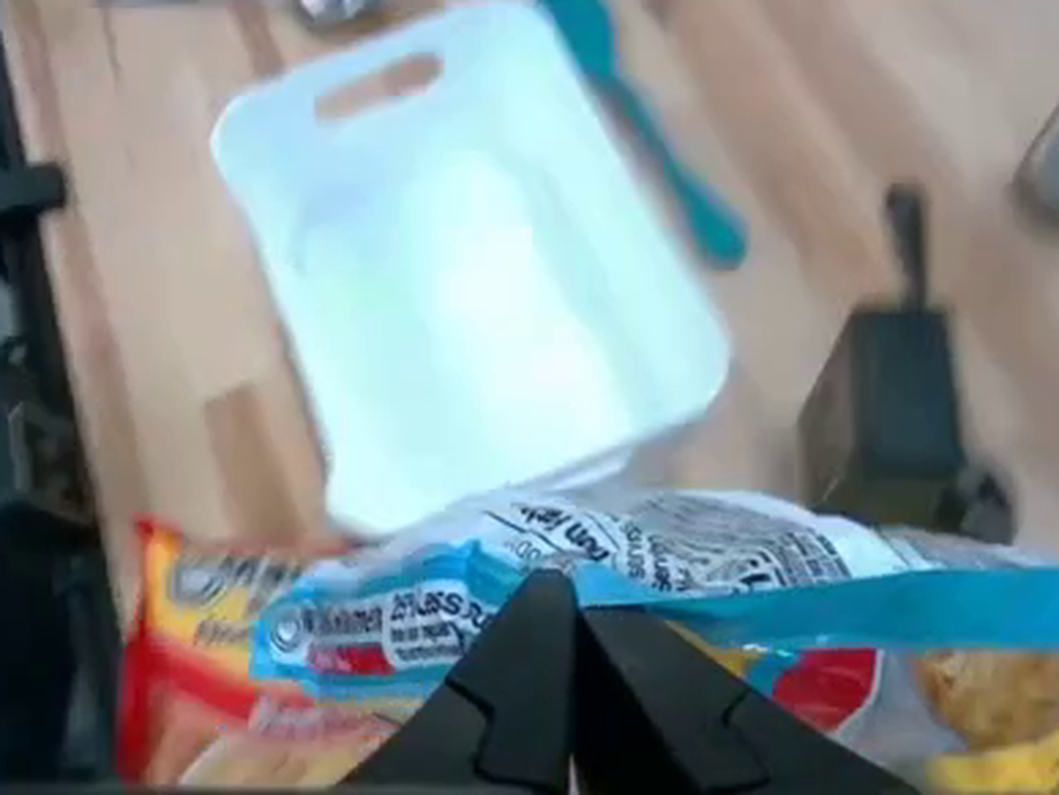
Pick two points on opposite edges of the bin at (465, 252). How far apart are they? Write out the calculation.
Physical span ≈ 14.4 cm
Edges: (281, 318), (649, 189)
Span in pixels = sqrt((649 - 281)^2 + (318 - 189)^2) = 390 px
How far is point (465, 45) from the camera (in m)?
0.359
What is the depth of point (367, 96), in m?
0.386
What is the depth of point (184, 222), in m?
0.431
